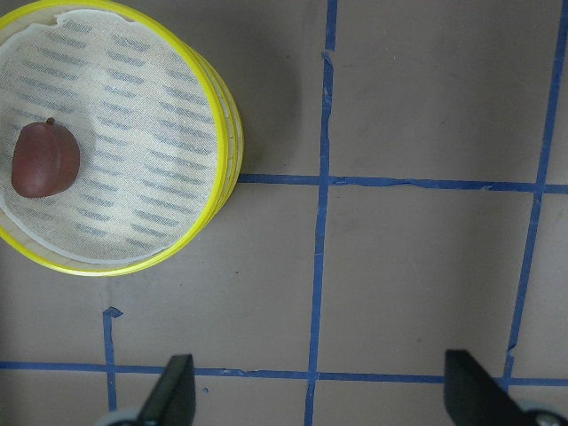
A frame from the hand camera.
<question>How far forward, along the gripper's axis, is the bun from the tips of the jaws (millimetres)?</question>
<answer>171</answer>
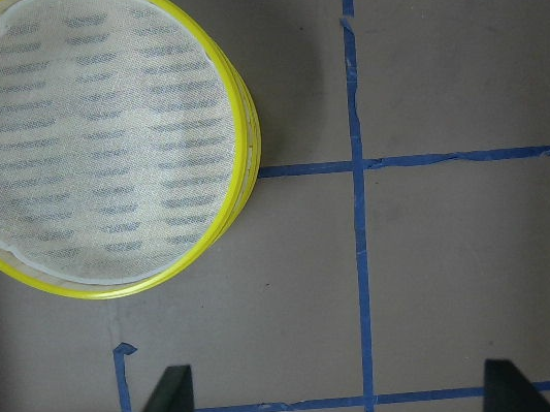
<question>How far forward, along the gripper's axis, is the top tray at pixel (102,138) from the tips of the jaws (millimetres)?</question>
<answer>202</answer>
